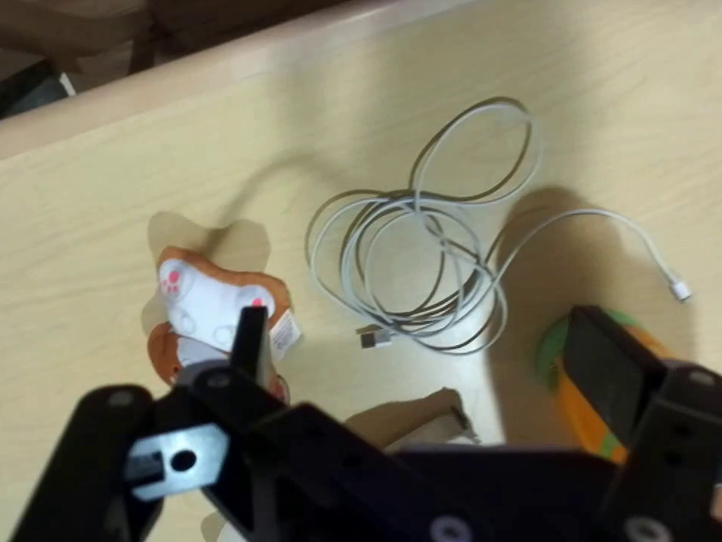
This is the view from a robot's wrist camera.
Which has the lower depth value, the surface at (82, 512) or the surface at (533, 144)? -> The surface at (82, 512) is the nearer one.
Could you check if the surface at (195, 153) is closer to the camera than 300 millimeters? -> No
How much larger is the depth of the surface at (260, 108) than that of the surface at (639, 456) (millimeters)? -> The gap is 306 millimeters.
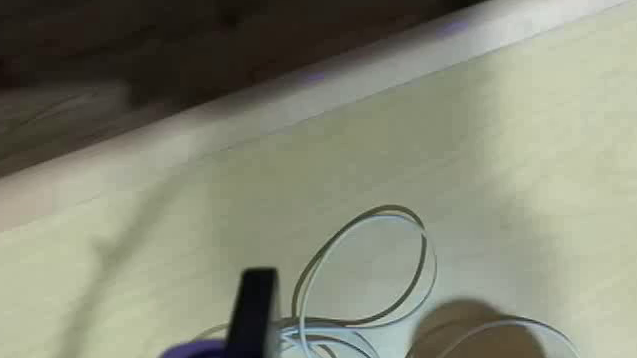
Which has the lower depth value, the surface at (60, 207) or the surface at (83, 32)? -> The surface at (60, 207) is the nearer one.
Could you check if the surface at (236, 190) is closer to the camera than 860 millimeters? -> Yes
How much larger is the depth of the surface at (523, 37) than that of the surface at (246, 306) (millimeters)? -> The gap is 297 millimeters.
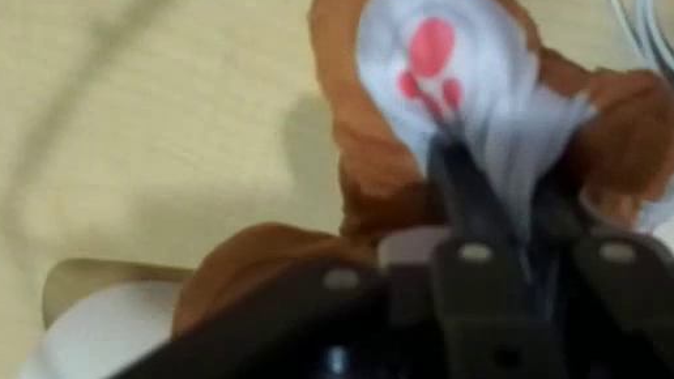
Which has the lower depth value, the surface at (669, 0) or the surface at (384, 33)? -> The surface at (384, 33) is the nearer one.
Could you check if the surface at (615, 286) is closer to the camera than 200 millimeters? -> Yes
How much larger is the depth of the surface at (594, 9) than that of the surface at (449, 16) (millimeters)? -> The gap is 187 millimeters.
